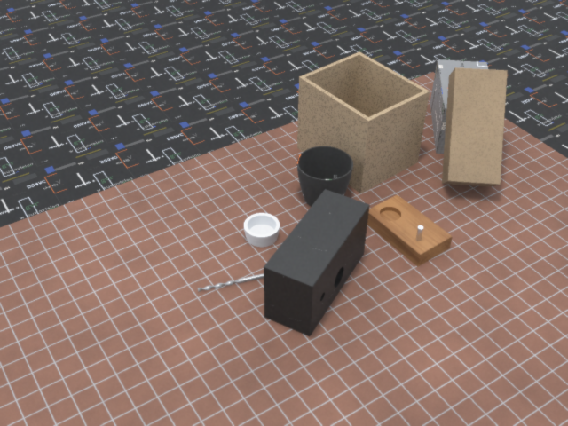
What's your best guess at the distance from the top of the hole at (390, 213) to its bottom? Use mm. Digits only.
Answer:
5
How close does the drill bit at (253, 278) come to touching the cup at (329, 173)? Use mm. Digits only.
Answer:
90
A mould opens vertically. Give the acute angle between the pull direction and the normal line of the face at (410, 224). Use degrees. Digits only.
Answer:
0
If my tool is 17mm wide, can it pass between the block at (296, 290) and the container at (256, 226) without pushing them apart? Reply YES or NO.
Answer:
YES
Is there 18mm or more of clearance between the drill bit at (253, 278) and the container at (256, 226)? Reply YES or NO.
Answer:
YES
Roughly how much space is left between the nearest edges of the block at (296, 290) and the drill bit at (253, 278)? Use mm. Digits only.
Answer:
16
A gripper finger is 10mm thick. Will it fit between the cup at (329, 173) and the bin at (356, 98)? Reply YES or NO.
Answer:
NO
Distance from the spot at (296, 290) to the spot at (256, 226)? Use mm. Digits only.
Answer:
126
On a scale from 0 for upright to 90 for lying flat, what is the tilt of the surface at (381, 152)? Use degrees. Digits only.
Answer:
0
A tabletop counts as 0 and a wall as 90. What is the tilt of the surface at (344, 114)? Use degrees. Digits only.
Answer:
90
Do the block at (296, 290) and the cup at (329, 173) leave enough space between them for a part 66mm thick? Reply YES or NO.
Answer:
NO
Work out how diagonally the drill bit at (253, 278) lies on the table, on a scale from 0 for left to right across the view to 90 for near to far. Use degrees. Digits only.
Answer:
17
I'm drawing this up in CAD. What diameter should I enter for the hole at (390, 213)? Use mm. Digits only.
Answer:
19
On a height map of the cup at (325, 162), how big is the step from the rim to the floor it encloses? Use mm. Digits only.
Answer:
38
